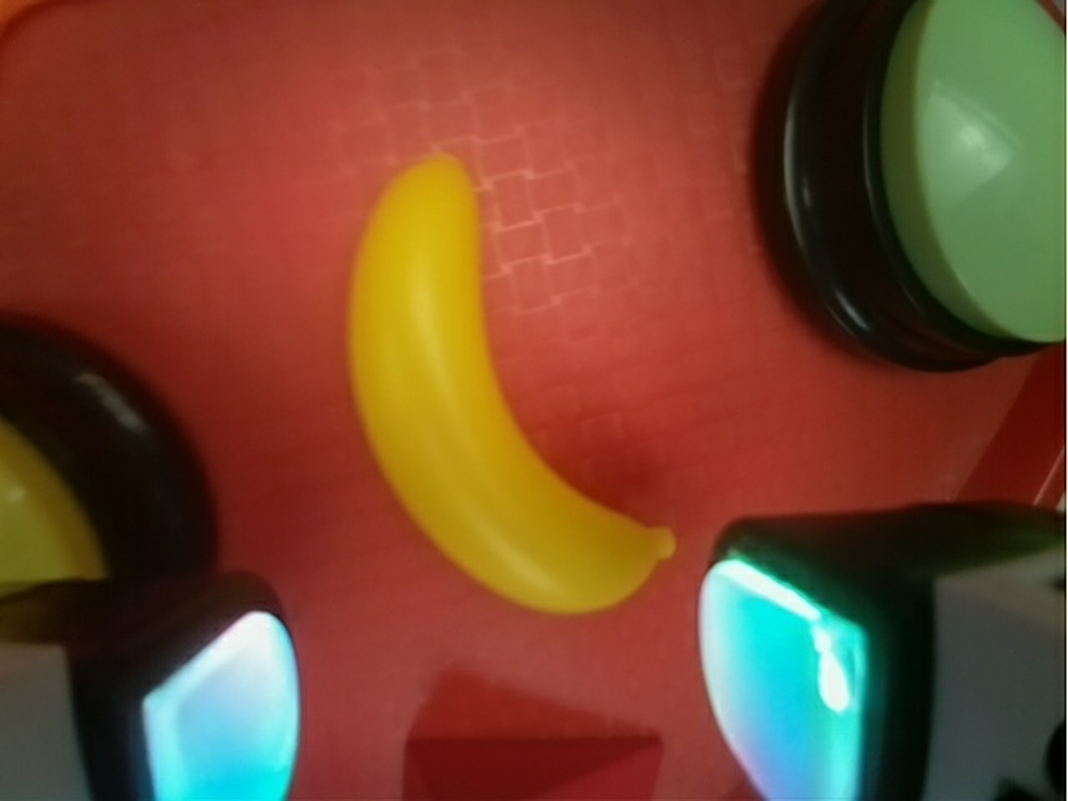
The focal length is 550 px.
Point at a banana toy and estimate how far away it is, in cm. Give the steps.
Pixel: (464, 414)
Edges: (369, 223), (590, 613)
Apparent size = √((590 − 369)² + (613 − 223)²) = 448 px
True size ≈ 8.1 cm
Distance = focal length × true size / apparent size = 550 × 8.1 / 448 = 9.9 cm
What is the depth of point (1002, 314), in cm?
9.4
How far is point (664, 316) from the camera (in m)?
0.118
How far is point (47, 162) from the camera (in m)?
0.096
